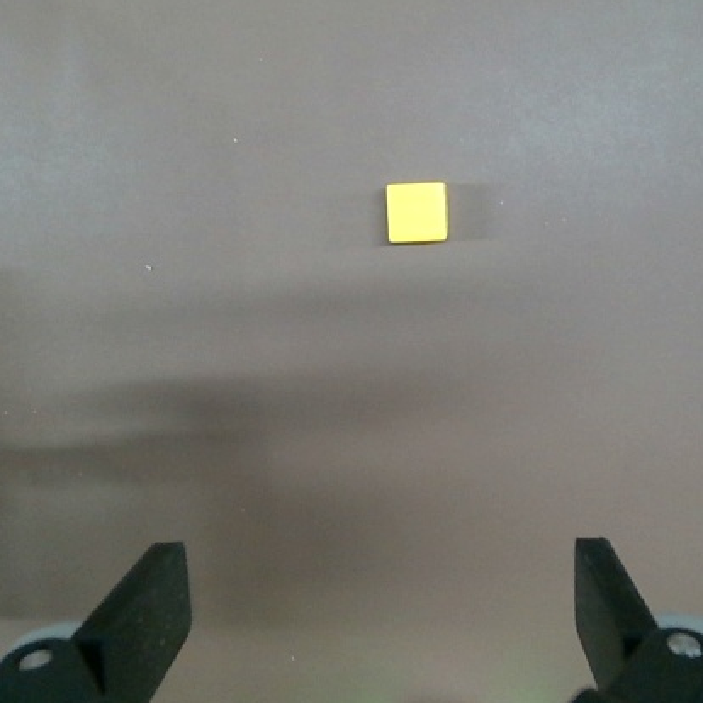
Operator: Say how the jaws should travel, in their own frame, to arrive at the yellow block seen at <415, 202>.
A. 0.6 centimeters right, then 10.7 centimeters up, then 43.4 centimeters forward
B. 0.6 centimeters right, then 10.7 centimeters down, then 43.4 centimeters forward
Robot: A. 0.6 centimeters right, then 10.7 centimeters up, then 43.4 centimeters forward
